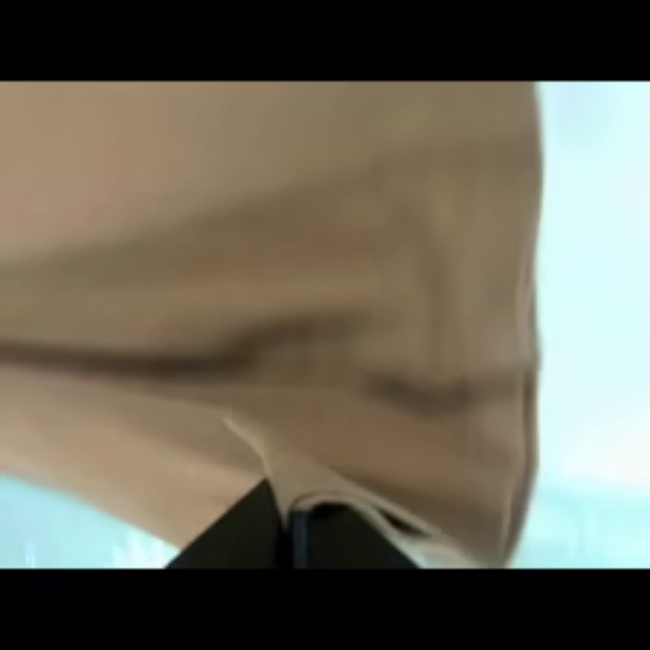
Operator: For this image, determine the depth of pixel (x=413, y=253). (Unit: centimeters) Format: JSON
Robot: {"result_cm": 22.5}
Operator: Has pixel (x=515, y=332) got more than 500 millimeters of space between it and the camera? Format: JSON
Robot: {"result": false}
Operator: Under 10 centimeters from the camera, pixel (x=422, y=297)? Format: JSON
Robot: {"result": false}
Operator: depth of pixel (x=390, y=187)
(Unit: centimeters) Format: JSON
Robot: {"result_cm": 22.1}
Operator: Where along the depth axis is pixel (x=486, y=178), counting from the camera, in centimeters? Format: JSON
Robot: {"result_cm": 20.4}
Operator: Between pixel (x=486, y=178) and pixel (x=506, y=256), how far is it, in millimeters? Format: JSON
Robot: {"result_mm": 25}
